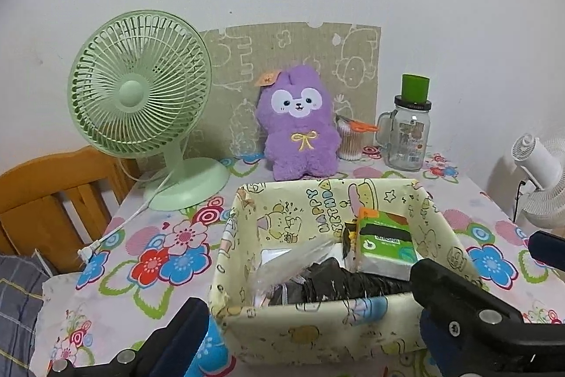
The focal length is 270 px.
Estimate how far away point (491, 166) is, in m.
0.703
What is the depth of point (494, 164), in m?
0.700
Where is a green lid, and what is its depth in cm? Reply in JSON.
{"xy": [415, 89], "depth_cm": 41.1}
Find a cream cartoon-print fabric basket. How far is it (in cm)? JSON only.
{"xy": [310, 335], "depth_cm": 16.3}
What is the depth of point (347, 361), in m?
0.212
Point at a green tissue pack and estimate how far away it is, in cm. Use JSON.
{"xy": [387, 248], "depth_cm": 22.1}
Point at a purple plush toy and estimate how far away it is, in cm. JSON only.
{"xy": [299, 125], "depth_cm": 43.4}
